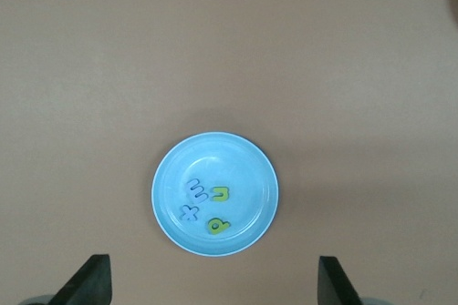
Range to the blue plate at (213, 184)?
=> Approx. 0.576 m.
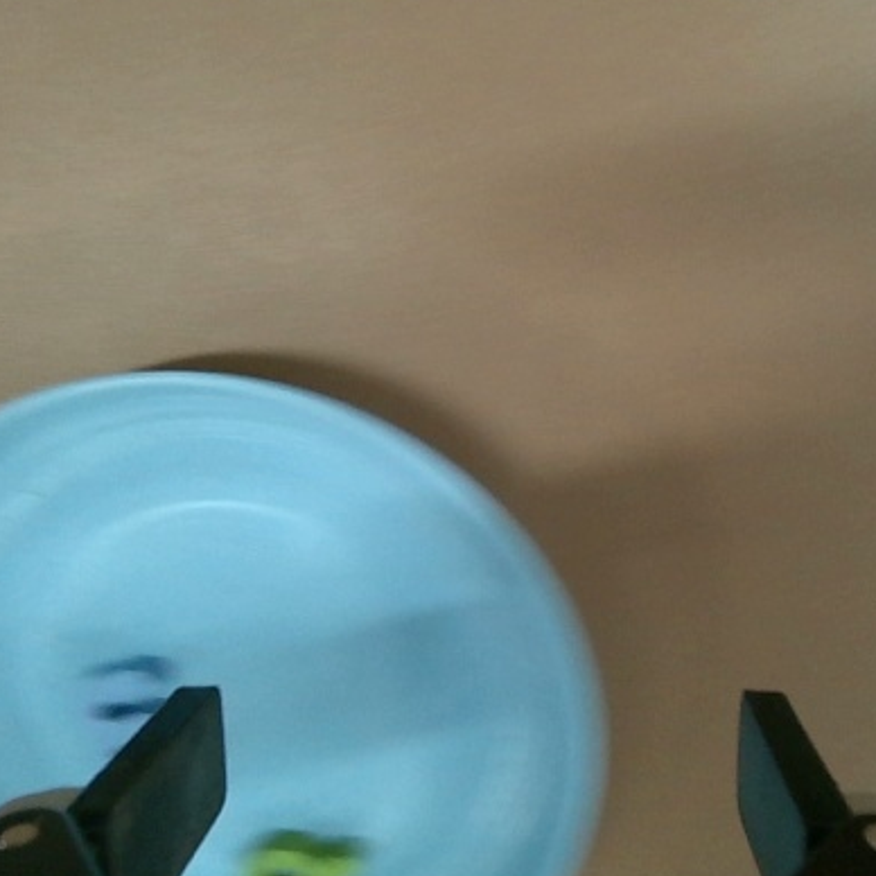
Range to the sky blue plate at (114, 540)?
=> Approx. 0.235 m.
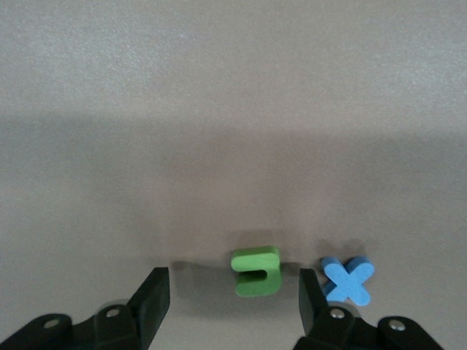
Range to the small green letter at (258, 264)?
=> Approx. 0.147 m.
